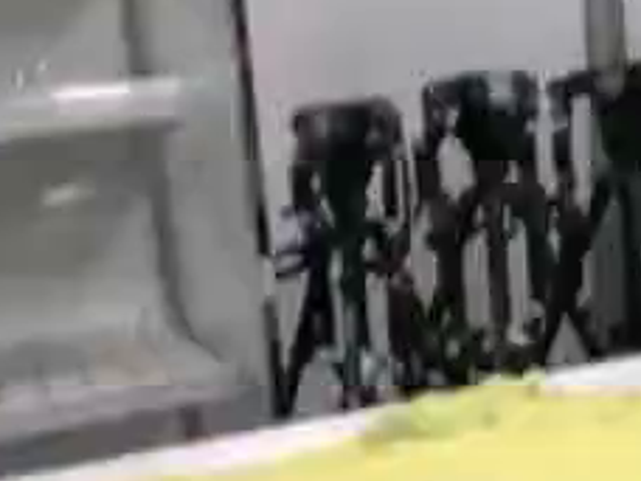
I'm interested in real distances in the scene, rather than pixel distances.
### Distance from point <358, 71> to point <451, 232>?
0.58 meters

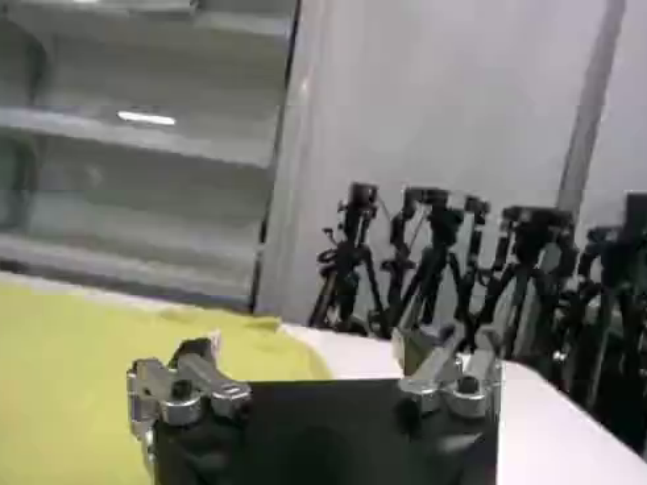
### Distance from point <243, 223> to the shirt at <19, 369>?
1.13 meters

